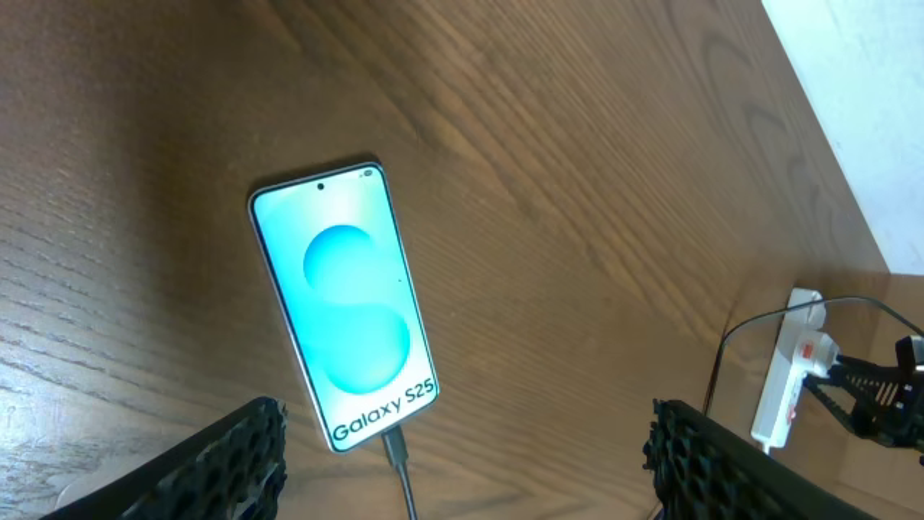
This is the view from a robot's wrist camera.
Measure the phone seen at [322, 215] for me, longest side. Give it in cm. 14.5 cm
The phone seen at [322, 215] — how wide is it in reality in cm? 6.8 cm
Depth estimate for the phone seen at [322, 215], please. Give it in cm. 23.0 cm
